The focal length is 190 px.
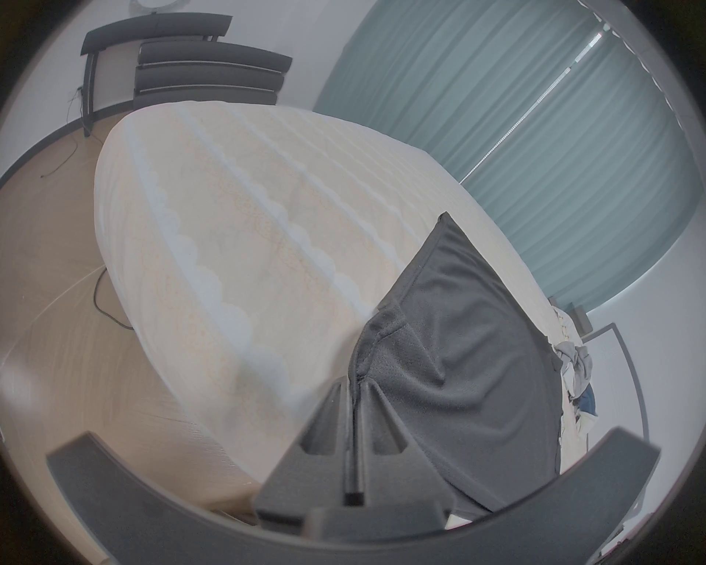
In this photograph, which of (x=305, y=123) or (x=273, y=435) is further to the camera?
(x=305, y=123)

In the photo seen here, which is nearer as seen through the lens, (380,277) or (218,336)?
(218,336)

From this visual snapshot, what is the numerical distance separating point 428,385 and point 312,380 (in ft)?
0.282

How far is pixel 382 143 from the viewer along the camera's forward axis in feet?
1.668

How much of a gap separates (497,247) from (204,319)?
805 millimetres

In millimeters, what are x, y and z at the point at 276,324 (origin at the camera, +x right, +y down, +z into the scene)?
(-45, 25, 106)

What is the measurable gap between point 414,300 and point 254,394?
14.4cm

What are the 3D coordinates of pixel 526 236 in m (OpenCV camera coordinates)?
(1.405, -0.367, 1.185)

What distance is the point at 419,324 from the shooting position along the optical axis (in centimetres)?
15.3

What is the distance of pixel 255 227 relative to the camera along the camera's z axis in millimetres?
130

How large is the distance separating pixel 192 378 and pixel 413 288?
181mm

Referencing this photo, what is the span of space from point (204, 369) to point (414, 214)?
312 millimetres

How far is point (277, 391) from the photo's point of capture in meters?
0.089

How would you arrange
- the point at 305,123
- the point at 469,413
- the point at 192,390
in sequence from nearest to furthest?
the point at 192,390 < the point at 469,413 < the point at 305,123

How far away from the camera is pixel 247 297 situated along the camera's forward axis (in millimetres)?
104

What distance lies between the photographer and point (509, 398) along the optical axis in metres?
0.166

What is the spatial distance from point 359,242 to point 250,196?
0.346ft

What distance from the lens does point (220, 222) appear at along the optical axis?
0.116 metres

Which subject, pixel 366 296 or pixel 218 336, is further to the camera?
pixel 366 296

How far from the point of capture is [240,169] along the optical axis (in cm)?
15.0

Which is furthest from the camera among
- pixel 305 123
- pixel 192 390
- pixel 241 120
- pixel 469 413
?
pixel 305 123

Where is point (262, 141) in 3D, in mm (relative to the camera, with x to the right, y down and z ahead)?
(-114, -177, 193)

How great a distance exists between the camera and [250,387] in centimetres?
8.4
